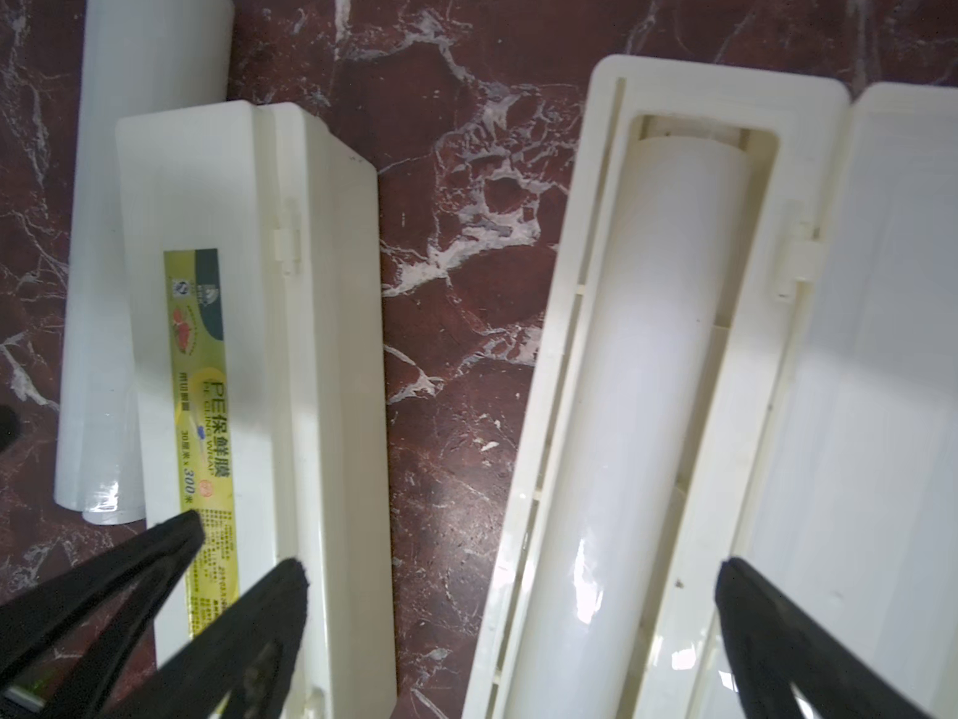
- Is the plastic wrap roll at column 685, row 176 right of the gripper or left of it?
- Right.
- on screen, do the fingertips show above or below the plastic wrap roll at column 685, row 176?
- Below.
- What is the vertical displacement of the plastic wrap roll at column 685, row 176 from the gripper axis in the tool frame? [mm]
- Up by 69 mm.
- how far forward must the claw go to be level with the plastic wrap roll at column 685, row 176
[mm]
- 112 mm.
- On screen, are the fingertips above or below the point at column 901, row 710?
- Above.
